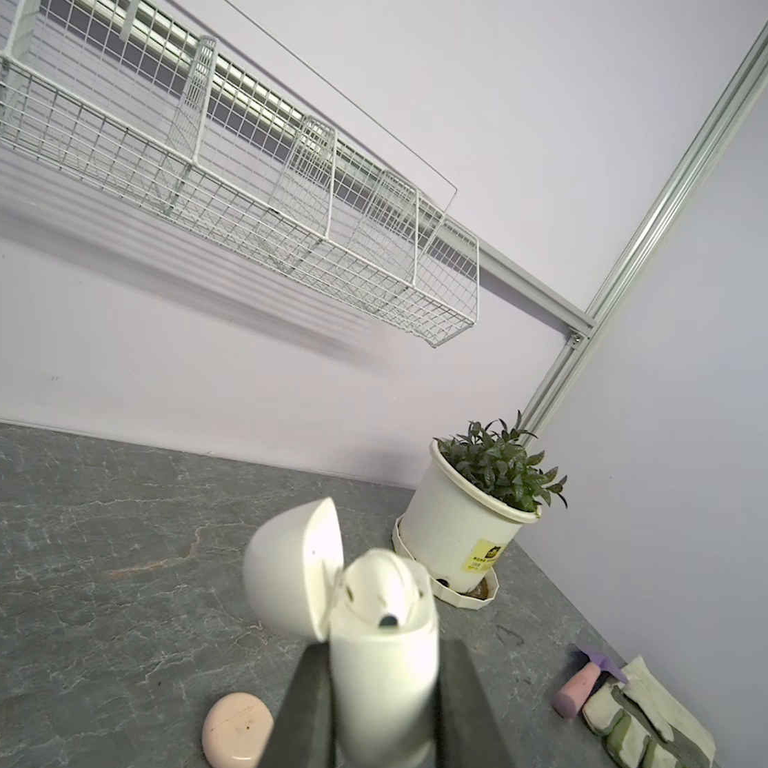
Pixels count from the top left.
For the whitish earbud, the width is 0.5 inches.
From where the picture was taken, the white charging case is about 3.1 inches away.
